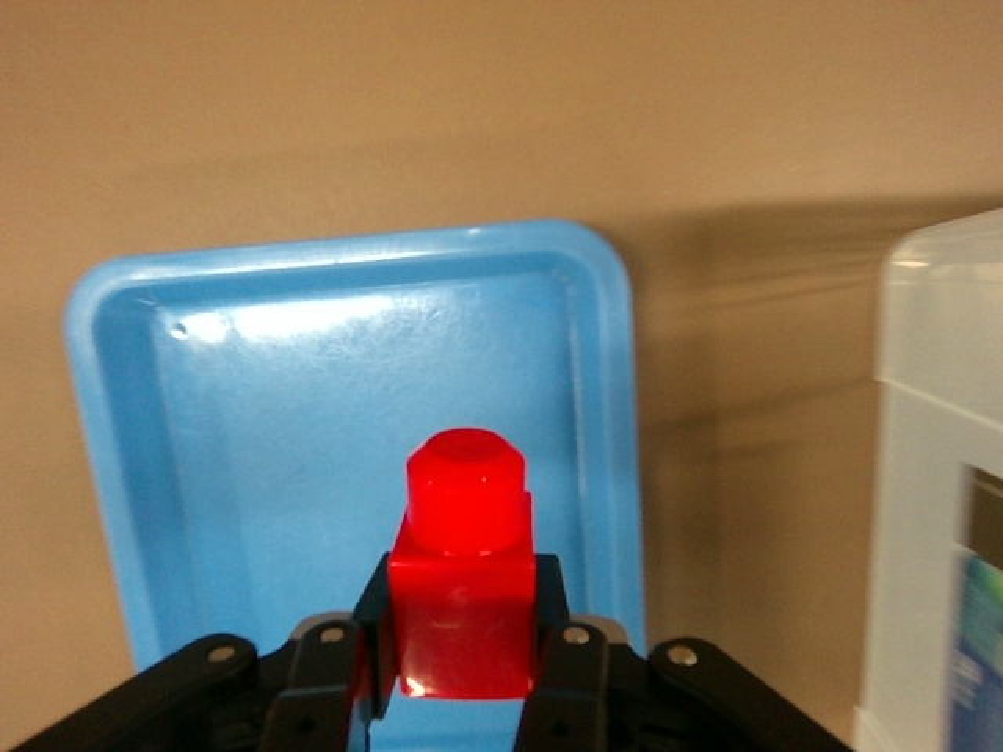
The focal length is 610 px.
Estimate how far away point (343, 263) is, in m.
0.271
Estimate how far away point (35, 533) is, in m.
0.332
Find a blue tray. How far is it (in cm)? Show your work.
Location: (262, 384)
Opposite edges: (91, 455), (635, 431)
Apparent size = sqrt((635 - 91)^2 + (455 - 431)^2) = 545 px
Physical size ≈ 26.4 cm
Depth = focal length * physical size / apparent size = 610 * 26.4 / 545 = 29.5 cm
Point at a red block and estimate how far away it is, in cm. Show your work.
Location: (461, 556)
Opposite edges: (462, 430), (462, 697)
Apparent size = 697 - 430 = 267 px
Physical size ≈ 6.0 cm
Depth = focal length * physical size / apparent size = 610 * 6.0 / 267 = 13.7 cm
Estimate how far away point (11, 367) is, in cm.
31.3
